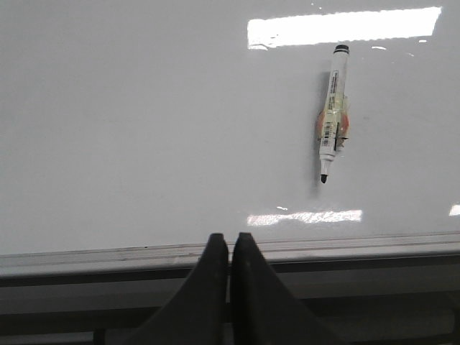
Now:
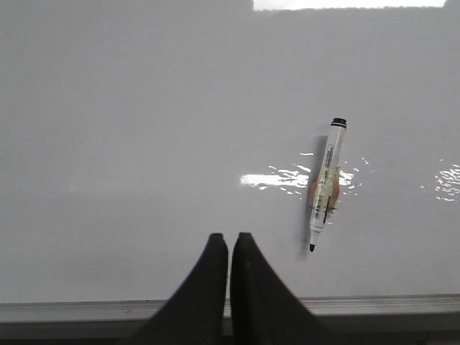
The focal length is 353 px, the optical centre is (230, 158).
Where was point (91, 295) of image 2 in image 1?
[82, 244]
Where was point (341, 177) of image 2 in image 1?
[348, 109]
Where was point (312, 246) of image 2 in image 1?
[324, 176]
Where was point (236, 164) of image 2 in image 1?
[237, 103]
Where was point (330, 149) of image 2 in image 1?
[335, 74]
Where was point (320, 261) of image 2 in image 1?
[333, 198]
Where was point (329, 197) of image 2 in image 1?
[338, 123]
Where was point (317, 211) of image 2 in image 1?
[326, 138]
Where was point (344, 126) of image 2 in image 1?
[347, 52]
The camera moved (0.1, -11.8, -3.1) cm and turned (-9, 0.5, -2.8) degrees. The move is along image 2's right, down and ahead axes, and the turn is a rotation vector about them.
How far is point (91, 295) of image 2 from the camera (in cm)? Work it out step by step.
Match in image 1: (82, 244)
Lens distortion: small
With the camera's turn undone = (82, 244) rotated by (9, -0.5, 2.8) degrees = (79, 180)
Disparity in y = 180 - 295 = -115 px
Pixels from centre = 180 - 158 = 22 px
Depth = (focal length * move down - pixels from centre * move ahead) / disparity = (353 * (-11.8) - 22 * (-3.1)) / (-115) = (-4165.4 - (-68.2)) / (-115) = -4097.2 / (-115) = 35.6 cm
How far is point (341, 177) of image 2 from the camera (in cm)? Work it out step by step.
Match in image 1: (348, 109)
Lens distortion: small
With the camera's turn undone = (348, 109) rotated by (9, -0.5, 2.8) degrees = (352, 57)
Disparity in y = 57 - 177 = -120 px
Pixels from centre = 57 - 158 = -101 px
Depth = (focal length * move down - pixels from centre * move ahead) / disparity = (353 * (-11.8) - (-101) * (-3.1)) / (-120) = (-4165.4 - 313.1) / (-120) = -4478.5 / (-120) = 37.3 cm
